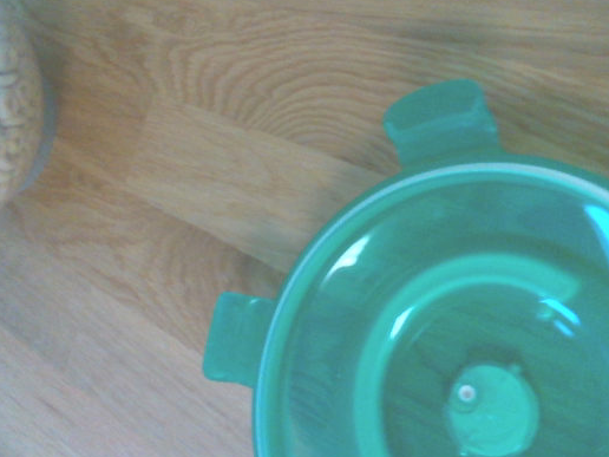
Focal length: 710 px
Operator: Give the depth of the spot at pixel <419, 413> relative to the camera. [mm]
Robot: 248 millimeters
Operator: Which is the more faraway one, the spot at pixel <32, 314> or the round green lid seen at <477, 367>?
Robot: The spot at pixel <32, 314>
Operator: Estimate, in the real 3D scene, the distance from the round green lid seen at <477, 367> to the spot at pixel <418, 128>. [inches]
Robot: 3.2 inches
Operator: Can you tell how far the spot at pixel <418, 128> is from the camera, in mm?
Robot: 223 millimeters
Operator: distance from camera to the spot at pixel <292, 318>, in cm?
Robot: 25.6 centimeters
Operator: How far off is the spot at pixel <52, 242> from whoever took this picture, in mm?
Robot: 378 millimeters
